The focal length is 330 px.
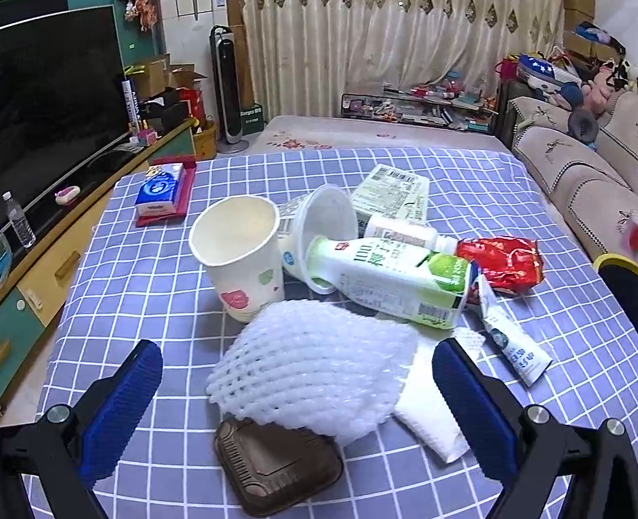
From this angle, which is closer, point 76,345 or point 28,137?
point 76,345

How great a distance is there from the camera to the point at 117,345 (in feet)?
0.78

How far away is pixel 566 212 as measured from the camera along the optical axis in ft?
4.17

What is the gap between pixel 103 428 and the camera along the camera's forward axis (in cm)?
6.1

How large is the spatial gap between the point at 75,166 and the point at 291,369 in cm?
170.8

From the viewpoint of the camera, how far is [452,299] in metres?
0.23

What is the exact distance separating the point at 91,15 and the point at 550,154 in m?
2.55

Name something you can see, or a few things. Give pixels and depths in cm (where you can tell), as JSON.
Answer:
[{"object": "clear plastic cup", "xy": [322, 226]}, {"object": "beige sofa", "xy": [617, 178]}, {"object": "white foam net", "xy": [311, 371]}, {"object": "bin", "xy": [617, 263]}, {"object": "red wrapper", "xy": [504, 261], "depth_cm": 29.9}, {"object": "blue checked tablecloth", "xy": [166, 328], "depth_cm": 25.5}]

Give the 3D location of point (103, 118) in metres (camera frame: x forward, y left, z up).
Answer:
(1.386, 1.144, 0.764)

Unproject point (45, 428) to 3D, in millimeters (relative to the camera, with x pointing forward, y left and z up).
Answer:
(49, 62, -40)

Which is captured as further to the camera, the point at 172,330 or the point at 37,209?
the point at 37,209

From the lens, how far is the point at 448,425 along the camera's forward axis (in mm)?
187

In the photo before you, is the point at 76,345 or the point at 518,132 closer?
the point at 76,345

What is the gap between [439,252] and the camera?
0.837 ft

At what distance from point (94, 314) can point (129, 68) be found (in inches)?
77.00

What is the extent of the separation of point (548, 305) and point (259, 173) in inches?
15.26

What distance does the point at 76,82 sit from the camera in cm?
112.8

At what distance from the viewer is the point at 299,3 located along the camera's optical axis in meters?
2.05
